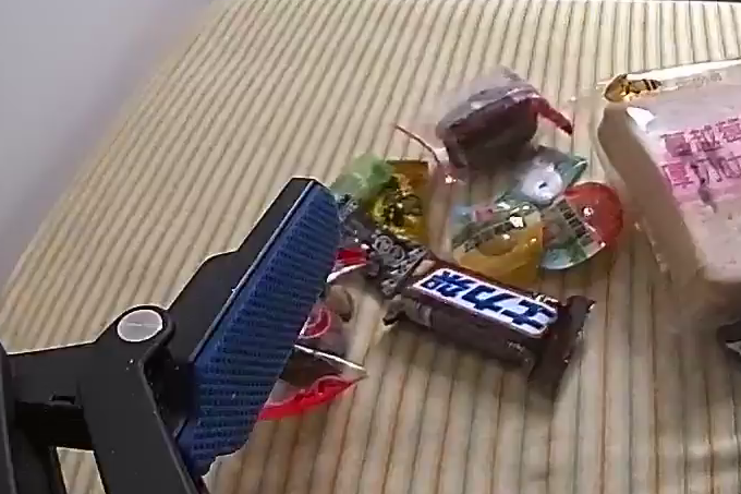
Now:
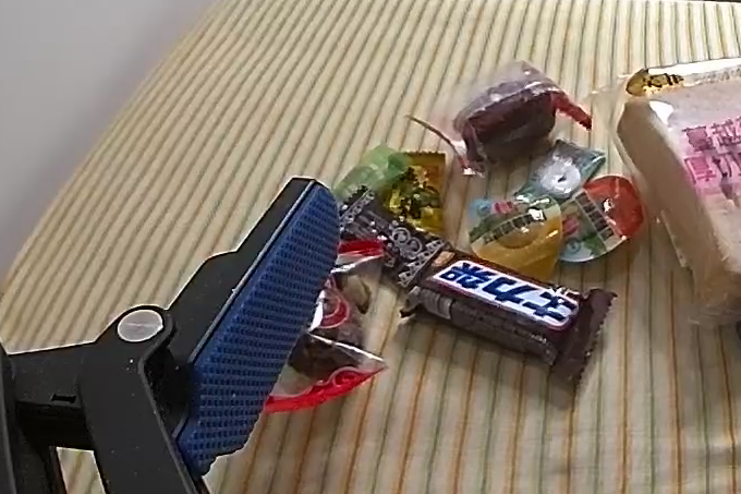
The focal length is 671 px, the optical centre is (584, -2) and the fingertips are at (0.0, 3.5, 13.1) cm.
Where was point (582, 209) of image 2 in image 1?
[562, 216]
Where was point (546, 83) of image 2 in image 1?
[527, 90]
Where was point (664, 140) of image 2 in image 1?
[642, 146]
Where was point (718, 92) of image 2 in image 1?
[699, 96]
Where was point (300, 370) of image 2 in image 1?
[286, 378]
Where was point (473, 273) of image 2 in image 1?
[453, 281]
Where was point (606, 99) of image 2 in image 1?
[587, 105]
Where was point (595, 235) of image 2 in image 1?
[574, 241]
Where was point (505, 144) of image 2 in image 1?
[486, 151]
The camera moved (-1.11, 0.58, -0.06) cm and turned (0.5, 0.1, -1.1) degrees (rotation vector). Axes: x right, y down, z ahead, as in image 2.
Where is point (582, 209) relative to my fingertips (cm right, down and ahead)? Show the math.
Same point in image 1: (562, 216)
Lens distortion: too large to triangulate
Depth ≈ 27.5 cm
Right of the camera ≈ -0.1 cm
Down from the camera ≈ 9.0 cm
From the fingertips = (right, down, depth) - fingertips = (-0.1, 9.0, 27.5) - (0.0, 3.5, 13.1) = (-0.1, 5.5, 14.4) cm
Is that point where the fingertips would close? no
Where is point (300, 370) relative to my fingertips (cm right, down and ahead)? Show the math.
Same point in image 1: (286, 378)
Lens distortion: too large to triangulate
Depth ≈ 20.1 cm
Right of the camera ≈ -10.3 cm
Down from the camera ≈ 13.5 cm
From the fingertips = (right, down, depth) - fingertips = (-10.3, 13.5, 20.1) - (0.0, 3.5, 13.1) = (-10.3, 10.0, 7.0) cm
Is that point where the fingertips would close? no
